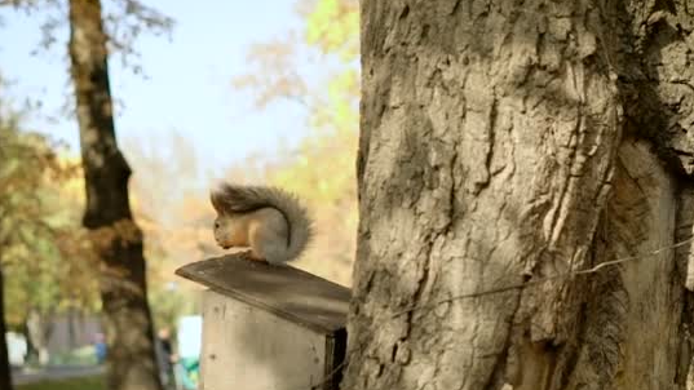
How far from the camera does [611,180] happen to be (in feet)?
10.9

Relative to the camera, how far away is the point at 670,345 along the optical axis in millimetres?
3696

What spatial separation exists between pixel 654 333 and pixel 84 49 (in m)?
9.78

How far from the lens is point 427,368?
3240 millimetres

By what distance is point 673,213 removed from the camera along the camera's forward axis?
12.1 ft

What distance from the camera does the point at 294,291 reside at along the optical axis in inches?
164

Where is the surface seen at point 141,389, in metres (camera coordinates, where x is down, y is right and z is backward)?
(1.87, -1.97, -12.37)

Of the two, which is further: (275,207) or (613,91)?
(275,207)

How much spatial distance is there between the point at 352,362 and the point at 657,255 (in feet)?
3.04

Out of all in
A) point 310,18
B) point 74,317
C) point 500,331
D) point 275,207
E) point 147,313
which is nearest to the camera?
point 500,331

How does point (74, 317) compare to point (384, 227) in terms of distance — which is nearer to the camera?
point (384, 227)

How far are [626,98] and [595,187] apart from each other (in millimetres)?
349

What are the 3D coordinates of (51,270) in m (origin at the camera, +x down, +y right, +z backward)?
(1.06, -4.17, -18.12)

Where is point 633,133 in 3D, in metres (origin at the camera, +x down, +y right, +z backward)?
(-0.17, 0.79, -3.57)

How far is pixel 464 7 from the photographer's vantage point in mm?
3287

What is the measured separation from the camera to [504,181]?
3217 millimetres

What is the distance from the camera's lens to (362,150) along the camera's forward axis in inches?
137

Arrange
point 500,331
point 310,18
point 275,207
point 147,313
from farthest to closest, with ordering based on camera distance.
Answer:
point 310,18
point 147,313
point 275,207
point 500,331

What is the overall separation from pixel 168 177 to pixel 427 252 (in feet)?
203

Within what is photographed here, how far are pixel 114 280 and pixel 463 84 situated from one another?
9659 mm

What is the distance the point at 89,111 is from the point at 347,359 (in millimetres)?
9636

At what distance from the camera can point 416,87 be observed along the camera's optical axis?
333 cm

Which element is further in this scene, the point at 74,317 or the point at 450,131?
the point at 74,317
